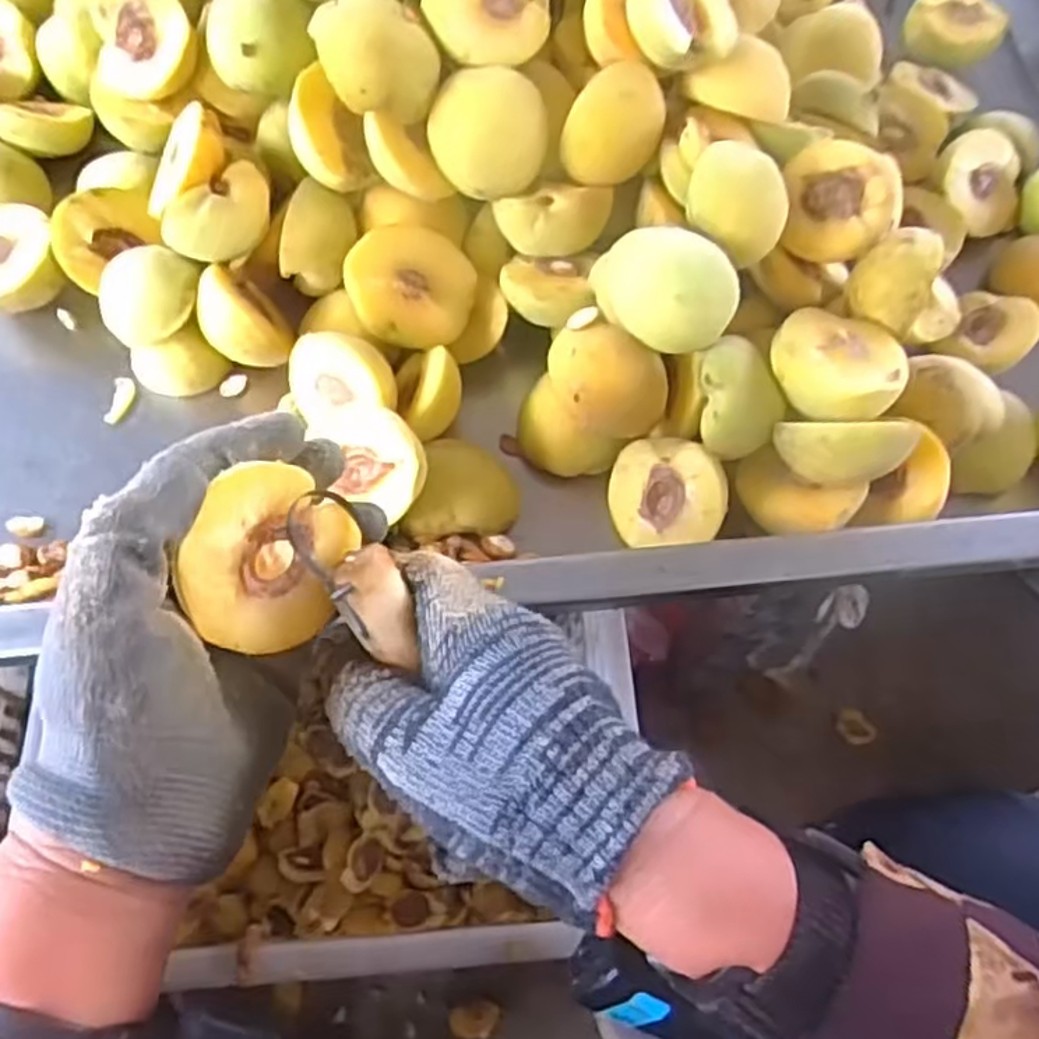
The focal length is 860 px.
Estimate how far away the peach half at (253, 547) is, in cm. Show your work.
Opposite edges: (298, 466), (225, 650)
Physical span ≈ 6.7 cm
Apparent span = √((298 - 225)² + (650 - 466)²) = 198 px
Depth = focal length × physical span / apparent span = 860 × 6.7 / 198 = 29.1 cm
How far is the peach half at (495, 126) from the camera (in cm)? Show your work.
Opposite edges: (487, 67), (487, 201)
Physical span ≈ 6.5 cm
Apparent span = 201 - 67 = 134 px
Depth = focal length × physical span / apparent span = 860 × 6.5 / 134 = 41.7 cm
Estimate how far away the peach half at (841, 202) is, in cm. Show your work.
Opposite edges: (841, 139), (841, 262)
Physical span ≈ 6.3 cm
Apparent span = 262 - 139 = 123 px
Depth = focal length × physical span / apparent span = 860 × 6.3 / 123 = 44.0 cm
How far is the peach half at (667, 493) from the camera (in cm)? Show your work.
Opposite edges: (606, 493), (729, 493)
Physical span ≈ 6.1 cm
Apparent span = 729 - 606 = 123 px
Depth = focal length × physical span / apparent span = 860 × 6.1 / 123 = 42.7 cm
